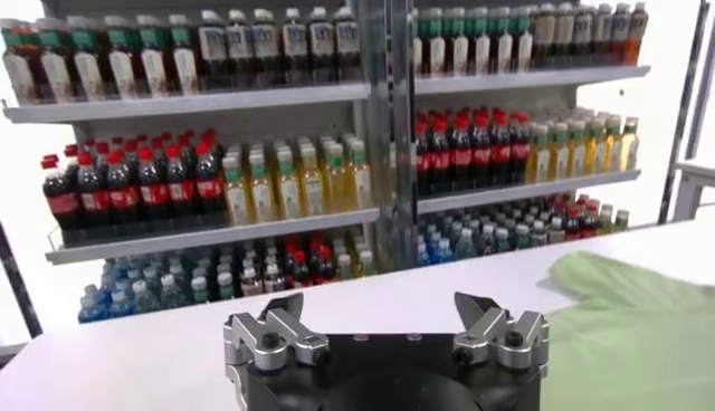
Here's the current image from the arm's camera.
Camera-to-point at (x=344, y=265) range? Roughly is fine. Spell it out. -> one thousand one hundred thirty-eight millimetres
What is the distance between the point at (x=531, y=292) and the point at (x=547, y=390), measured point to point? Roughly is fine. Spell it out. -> one hundred eighty-three millimetres
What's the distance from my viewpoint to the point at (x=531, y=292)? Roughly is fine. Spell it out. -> five hundred nineteen millimetres
